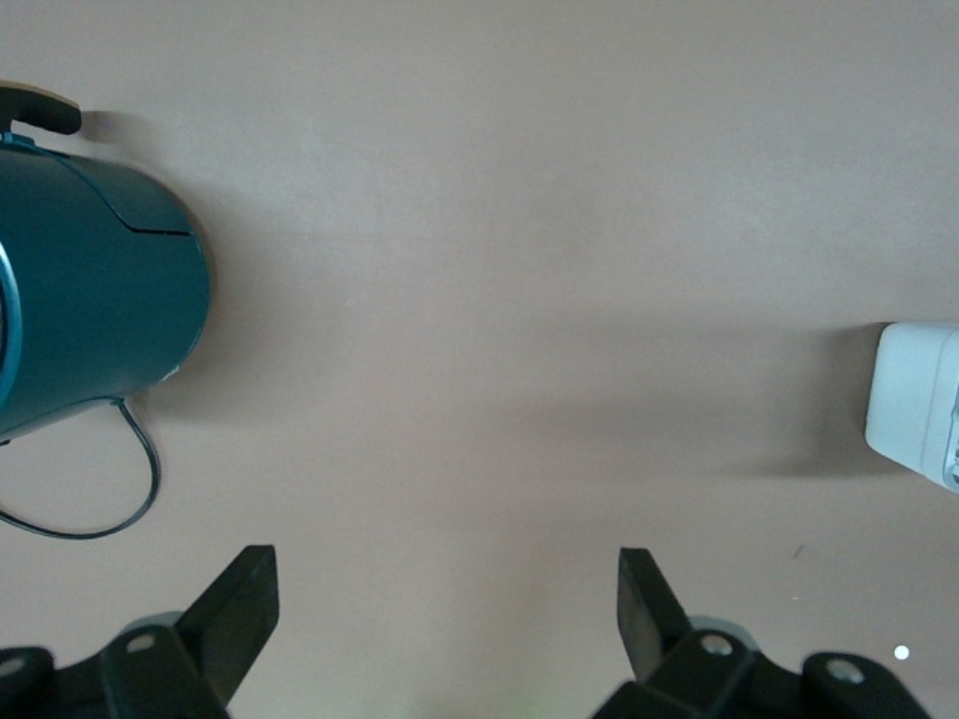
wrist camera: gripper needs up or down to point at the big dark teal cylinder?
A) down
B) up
B) up
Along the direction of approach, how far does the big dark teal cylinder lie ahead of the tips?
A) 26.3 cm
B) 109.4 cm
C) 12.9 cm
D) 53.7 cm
A) 26.3 cm
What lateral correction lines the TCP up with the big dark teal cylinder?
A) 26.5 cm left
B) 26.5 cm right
A) 26.5 cm left
